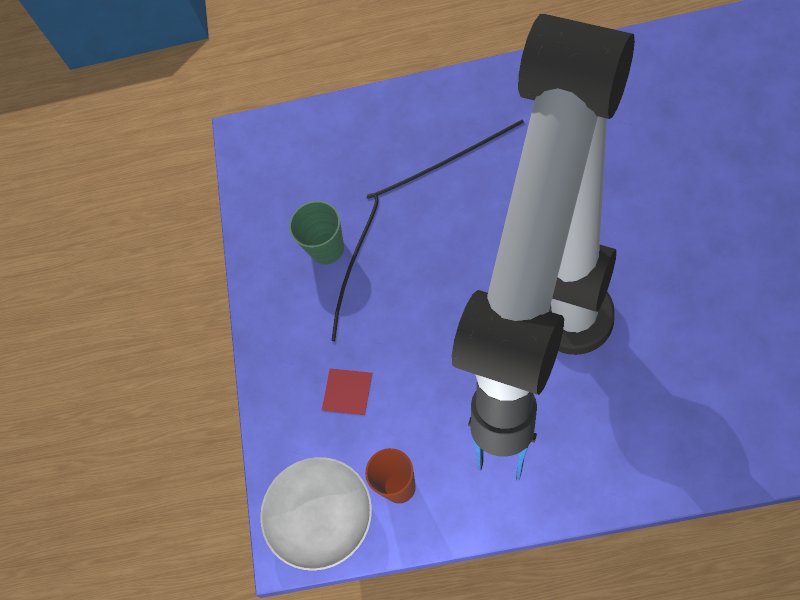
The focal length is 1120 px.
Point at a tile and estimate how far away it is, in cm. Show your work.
Pixel: (347, 391)
Endpoints: (344, 412), (349, 370)
Size in the image = √((349 − 344)² + (412 − 370)²) = 42 px
True size ≈ 7.0 cm
Distance = focal length × true size / size in the image = 1120 × 7.0 / 42 = 186.7 cm
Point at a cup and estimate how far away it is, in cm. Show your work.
Pixel: (318, 230)
Endpoints: (298, 208), (342, 252)
Size in the image = √((342 − 298)² + (252 − 208)²) = 62 px
True size ≈ 10.2 cm
Distance = focal length × true size / size in the image = 1120 × 10.2 / 62 = 184.3 cm
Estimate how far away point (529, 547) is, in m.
1.671
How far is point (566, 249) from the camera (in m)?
1.496
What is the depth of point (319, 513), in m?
1.722
